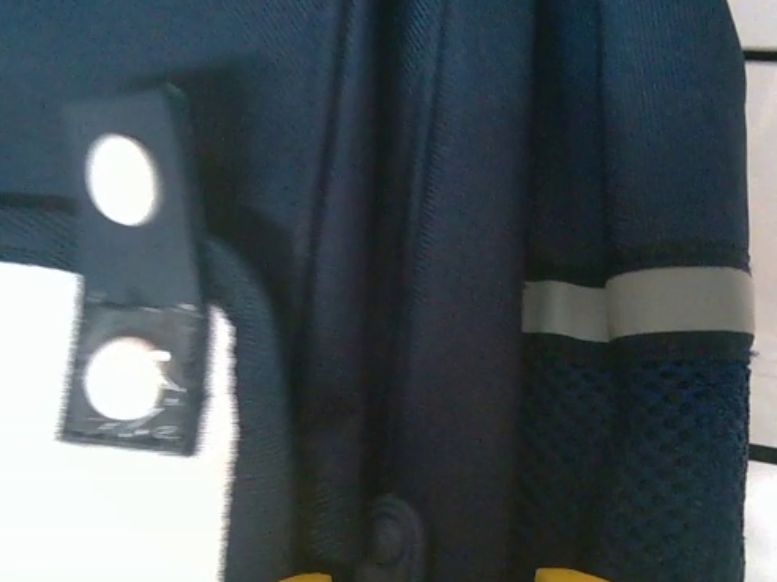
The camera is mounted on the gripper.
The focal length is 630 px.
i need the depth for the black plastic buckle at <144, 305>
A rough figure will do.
Maybe 10 centimeters.

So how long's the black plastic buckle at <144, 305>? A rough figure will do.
It's about 6 centimeters long.

